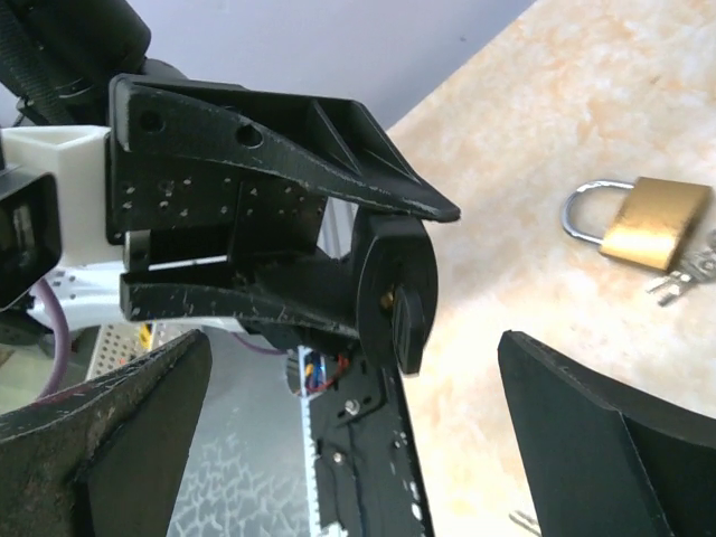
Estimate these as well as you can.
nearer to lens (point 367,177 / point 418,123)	Point 367,177
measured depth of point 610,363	0.33 metres
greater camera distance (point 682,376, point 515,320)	Point 515,320
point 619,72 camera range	0.42 metres
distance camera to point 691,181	0.34 metres
